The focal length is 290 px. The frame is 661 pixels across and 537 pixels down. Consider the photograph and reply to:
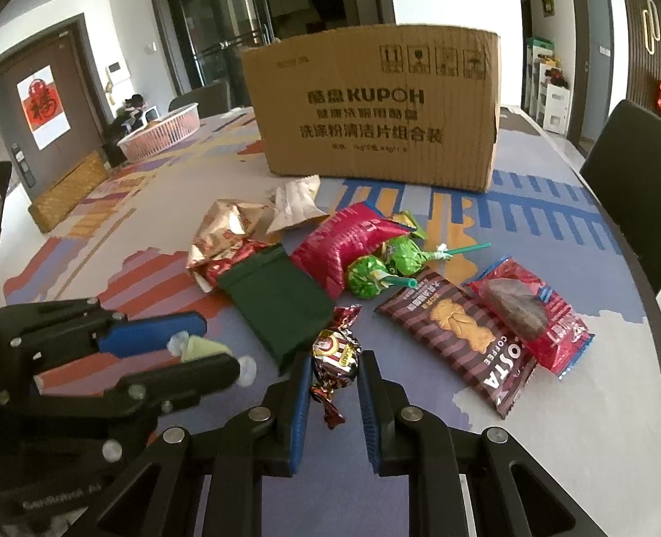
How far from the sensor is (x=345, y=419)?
0.122 metres

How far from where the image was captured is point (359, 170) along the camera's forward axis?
0.267 m

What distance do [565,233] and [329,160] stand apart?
0.232 m

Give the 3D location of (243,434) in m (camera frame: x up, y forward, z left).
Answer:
(-0.045, 0.067, 0.024)

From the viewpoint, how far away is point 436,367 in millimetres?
132

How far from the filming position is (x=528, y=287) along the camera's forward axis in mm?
136

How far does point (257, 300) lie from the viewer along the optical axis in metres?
0.169

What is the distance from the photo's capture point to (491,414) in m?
0.108

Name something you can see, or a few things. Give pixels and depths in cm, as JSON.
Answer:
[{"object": "white slatted basket", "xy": [163, 134], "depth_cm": 56.6}, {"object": "brown Costa biscuit pack", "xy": [460, 334], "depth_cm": 13.3}, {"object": "red pack", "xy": [530, 320], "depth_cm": 11.9}, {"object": "cardboard box", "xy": [377, 106], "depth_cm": 21.1}, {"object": "dark green pouch", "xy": [279, 306], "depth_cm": 16.3}, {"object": "pink bag", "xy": [344, 246], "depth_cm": 16.7}]

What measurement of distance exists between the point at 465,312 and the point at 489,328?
16 mm

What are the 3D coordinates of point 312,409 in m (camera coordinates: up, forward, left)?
(-0.068, 0.126, 0.009)

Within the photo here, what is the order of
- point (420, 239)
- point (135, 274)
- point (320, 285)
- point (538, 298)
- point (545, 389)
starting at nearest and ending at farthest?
point (545, 389) < point (538, 298) < point (320, 285) < point (420, 239) < point (135, 274)

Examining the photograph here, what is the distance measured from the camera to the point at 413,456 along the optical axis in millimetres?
64

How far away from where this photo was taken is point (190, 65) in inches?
58.18

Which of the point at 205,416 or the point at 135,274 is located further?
the point at 135,274

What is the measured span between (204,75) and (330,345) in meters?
2.214

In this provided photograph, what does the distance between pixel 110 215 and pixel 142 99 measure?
83.29 inches

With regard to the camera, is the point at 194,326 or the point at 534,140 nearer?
the point at 194,326
